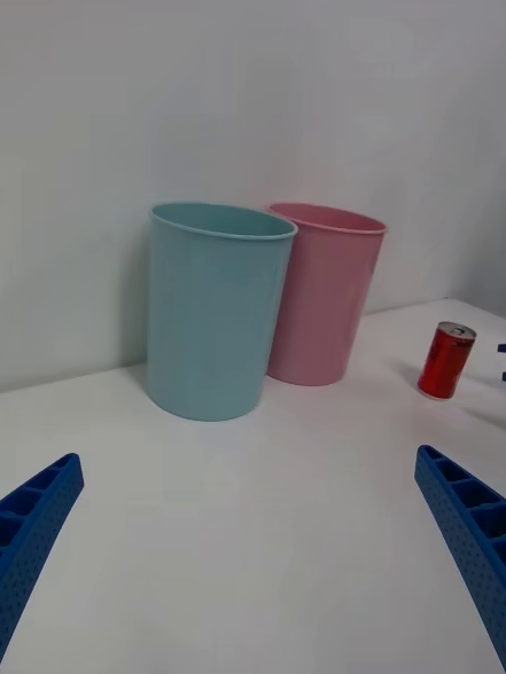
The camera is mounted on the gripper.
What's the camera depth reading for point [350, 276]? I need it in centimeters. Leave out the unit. 55.4
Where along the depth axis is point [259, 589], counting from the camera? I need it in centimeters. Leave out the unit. 32.7
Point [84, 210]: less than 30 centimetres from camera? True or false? False
